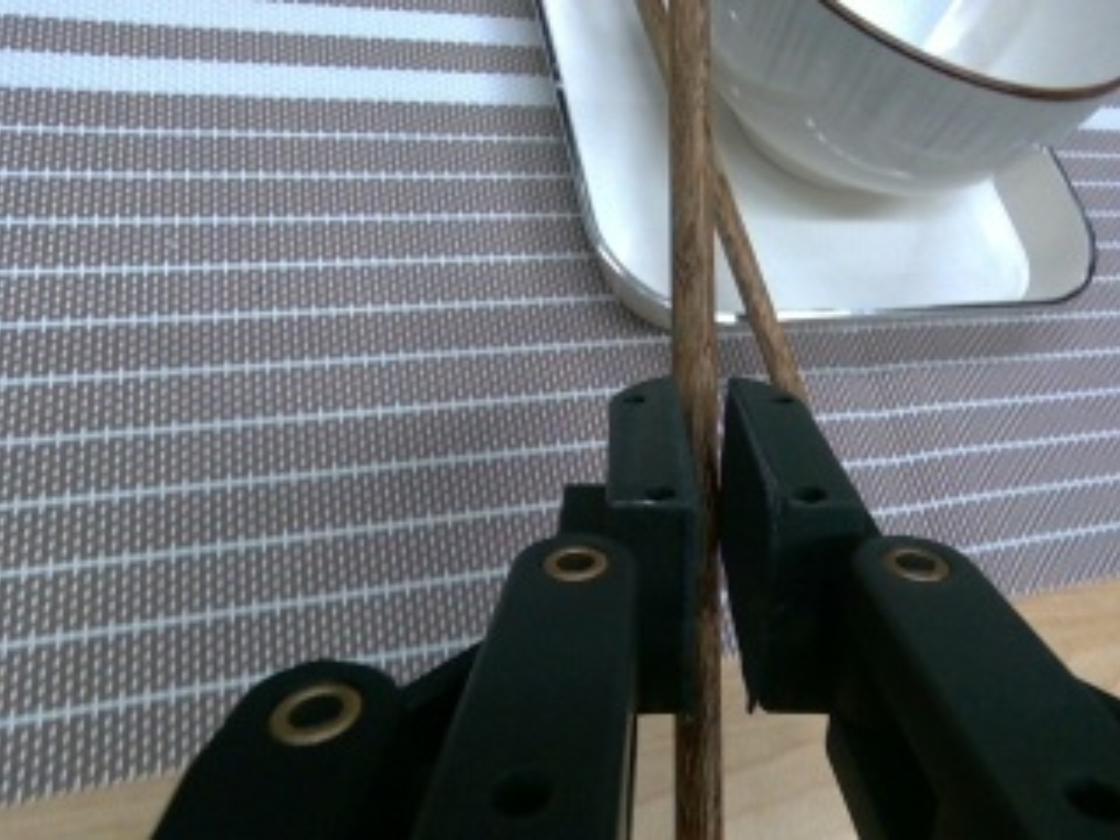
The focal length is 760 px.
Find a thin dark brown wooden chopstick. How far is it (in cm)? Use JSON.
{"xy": [771, 327], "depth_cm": 16.6}
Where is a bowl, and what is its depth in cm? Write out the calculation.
Pixel: (894, 96)
Edges: (726, 98), (1100, 98)
Size in pixels = 1100 - 726 = 374 px
Real size ~ 8.1 cm
Depth = focal length * real size / size in pixels = 760 * 8.1 / 374 = 16.5 cm
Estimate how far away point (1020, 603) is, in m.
0.183
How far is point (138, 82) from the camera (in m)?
0.179
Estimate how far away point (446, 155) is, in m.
0.192
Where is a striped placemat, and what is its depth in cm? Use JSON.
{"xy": [267, 341], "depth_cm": 16.1}
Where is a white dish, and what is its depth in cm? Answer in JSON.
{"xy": [978, 246], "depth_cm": 22.4}
